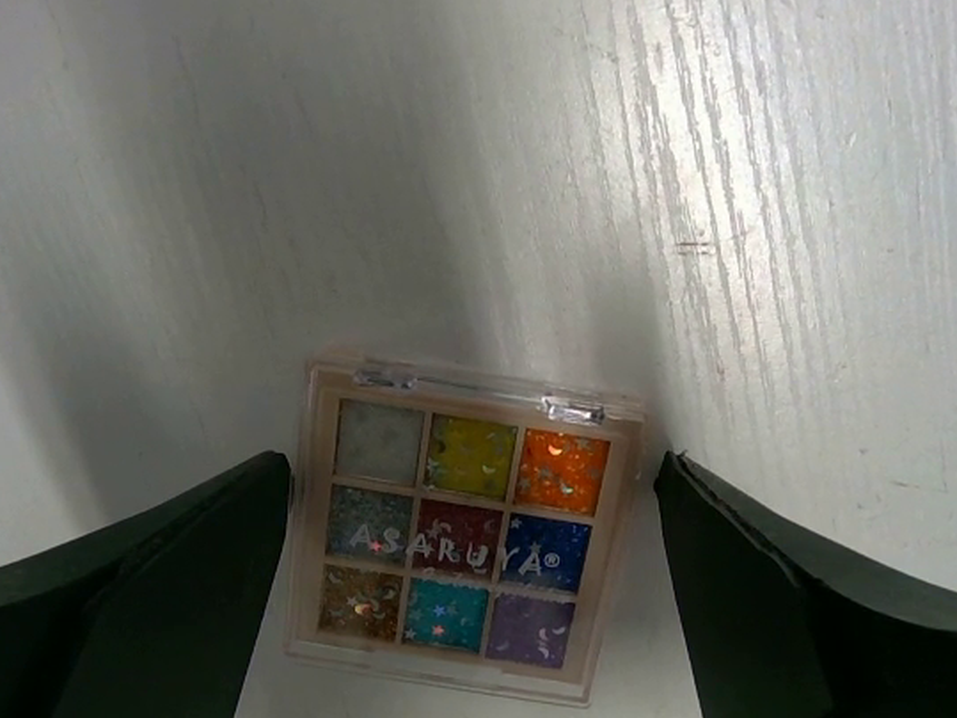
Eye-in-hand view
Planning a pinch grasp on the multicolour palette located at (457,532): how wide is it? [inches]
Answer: About 2.8 inches
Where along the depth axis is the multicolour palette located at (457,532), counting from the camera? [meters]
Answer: About 0.150 meters
